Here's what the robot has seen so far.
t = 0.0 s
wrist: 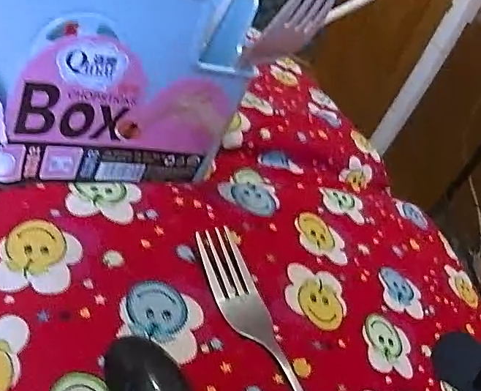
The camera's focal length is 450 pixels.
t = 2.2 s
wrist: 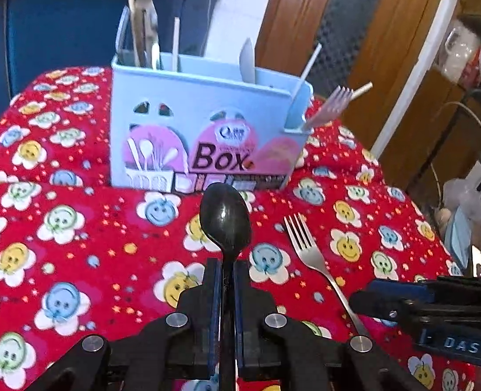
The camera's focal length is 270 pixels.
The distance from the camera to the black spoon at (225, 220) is 130 millimetres.
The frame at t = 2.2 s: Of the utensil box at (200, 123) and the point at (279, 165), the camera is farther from the point at (279, 165).
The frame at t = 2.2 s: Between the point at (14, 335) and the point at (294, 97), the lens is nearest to the point at (14, 335).
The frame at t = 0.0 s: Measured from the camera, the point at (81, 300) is 164 millimetres away.
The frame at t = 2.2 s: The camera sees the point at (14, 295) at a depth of 130 millimetres.
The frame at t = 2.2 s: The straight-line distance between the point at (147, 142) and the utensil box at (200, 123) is 45 millimetres.
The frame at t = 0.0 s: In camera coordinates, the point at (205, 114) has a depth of 231 millimetres.
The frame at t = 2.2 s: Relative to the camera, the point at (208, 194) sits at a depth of 140 millimetres.
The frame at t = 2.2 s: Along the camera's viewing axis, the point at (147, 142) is 205 millimetres out.
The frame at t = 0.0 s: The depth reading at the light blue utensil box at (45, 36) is 162 millimetres.
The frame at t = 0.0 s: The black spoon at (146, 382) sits 140 millimetres from the camera.
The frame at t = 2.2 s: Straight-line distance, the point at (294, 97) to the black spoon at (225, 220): 202 millimetres.
